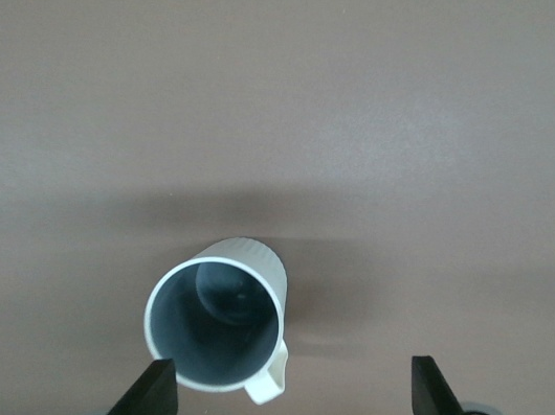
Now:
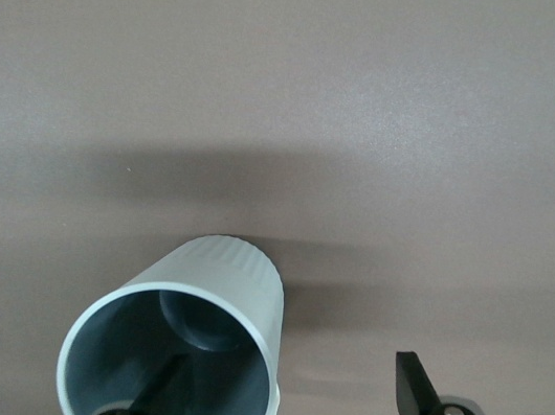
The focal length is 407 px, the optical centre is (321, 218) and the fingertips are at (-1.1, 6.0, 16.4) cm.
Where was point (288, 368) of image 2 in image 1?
[292, 334]
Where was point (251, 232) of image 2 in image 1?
[262, 234]
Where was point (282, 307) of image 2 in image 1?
[286, 289]
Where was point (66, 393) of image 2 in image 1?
[150, 332]
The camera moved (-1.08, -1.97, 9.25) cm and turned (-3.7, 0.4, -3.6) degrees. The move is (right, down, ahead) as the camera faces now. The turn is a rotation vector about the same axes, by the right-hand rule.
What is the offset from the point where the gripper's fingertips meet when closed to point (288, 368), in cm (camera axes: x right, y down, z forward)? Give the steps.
In image 1: (292, 334)
Lens distortion: small
Without the rotation = (292, 334) rotated by (3.7, -0.4, 3.6) degrees = (283, 304)
Shift in y = 304 - 368 = -64 px
Pixels from centre = 304 - 218 = 86 px
Depth = (focal length · move down - pixels from centre · move ahead) / shift = (407 · (-1.97) - 86 · 9.25) / (-64) = (-801.79 - 795.5) / (-64) = -1597.29 / (-64) = 25.0 cm
Right of the camera = (x - centre x) · depth / focal length = (288 - 321) · 25.0 / 407 = -2.0 cm
Down from the camera = (y - centre y) · depth / focal length = (368 - 218) · 25.0 / 407 = 9.2 cm
From the fingertips = (right, down, depth) - fingertips = (-2.0, 9.2, 25.0) - (-1.1, 6.0, 16.4) = (-0.9, 3.2, 8.6) cm
Between the fingers? no
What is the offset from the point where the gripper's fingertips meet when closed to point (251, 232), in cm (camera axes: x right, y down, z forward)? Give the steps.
In image 1: (262, 234)
Lens distortion: small
Without the rotation = (262, 234) rotated by (3.7, -0.4, 3.6) degrees = (259, 204)
Shift in y = 204 - 232 = -28 px
Pixels from centre = 204 - 218 = -14 px
Depth = (focal length · move down - pixels from centre · move ahead) / shift = (407 · (-1.97) - (-14) · 9.25) / (-28) = (-801.79 - (-129.5)) / (-28) = -672.29 / (-28) = 24.0 cm
Right of the camera = (x - centre x) · depth / focal length = (251 - 321) · 24.0 / 407 = -4.1 cm
Down from the camera = (y - centre y) · depth / focal length = (232 - 218) · 24.0 / 407 = 0.8 cm
From the fingertips = (right, down, depth) - fingertips = (-4.1, 0.8, 24.0) - (-1.1, 6.0, 16.4) = (-3.0, -5.2, 7.6) cm
Between the fingers? no
